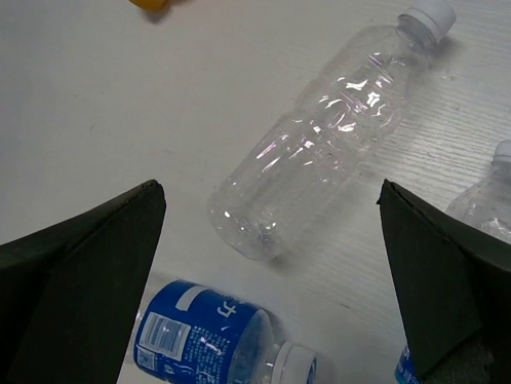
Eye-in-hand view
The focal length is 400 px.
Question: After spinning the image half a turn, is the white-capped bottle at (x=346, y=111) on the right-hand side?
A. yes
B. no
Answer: B.

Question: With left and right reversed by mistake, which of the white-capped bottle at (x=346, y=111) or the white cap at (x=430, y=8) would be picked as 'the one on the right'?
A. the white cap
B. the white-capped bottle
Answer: B.

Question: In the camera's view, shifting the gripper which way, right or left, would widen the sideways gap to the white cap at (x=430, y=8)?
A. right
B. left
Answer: B.

